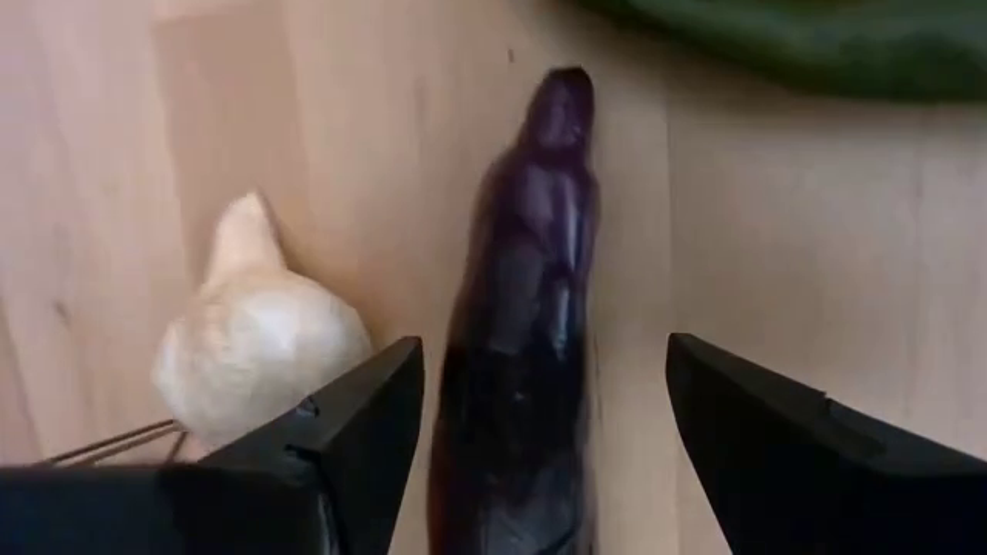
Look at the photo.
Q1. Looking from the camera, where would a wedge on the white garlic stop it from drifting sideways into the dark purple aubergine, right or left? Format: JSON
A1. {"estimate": "right"}

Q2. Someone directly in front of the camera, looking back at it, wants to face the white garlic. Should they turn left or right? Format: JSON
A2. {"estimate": "right"}

